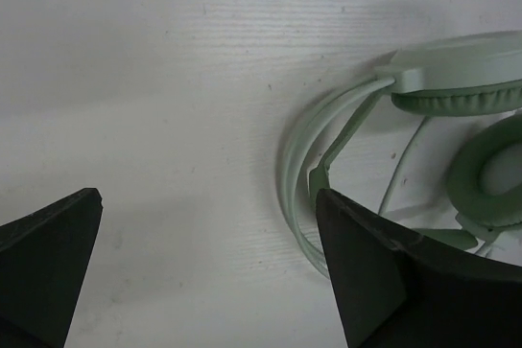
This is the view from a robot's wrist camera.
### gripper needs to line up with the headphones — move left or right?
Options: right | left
right

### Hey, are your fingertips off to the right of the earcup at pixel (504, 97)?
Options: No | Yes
No

